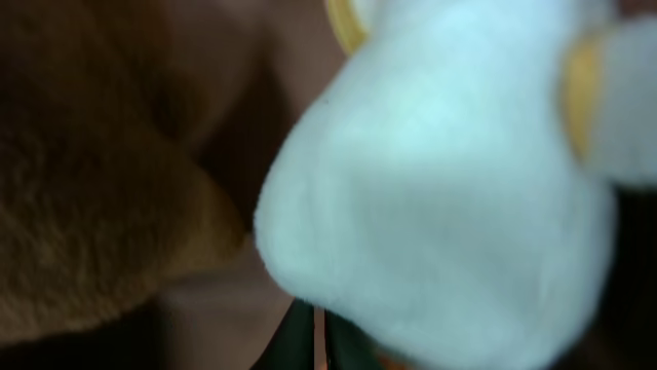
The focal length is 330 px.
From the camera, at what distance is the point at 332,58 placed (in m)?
0.130

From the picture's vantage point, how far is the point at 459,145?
8.6 centimetres

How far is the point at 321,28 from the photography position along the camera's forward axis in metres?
0.130

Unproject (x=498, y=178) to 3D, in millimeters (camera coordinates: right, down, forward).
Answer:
(45, -1, 86)

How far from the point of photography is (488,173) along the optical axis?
0.086 metres

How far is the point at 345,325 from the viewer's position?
0.235 feet

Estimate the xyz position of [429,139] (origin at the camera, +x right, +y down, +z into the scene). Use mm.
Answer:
(27, -11, 86)

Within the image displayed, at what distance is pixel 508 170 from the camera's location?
0.086 metres

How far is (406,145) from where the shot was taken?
0.086 meters

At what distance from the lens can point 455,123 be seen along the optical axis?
0.282 feet

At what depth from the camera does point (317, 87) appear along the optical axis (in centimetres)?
13.1
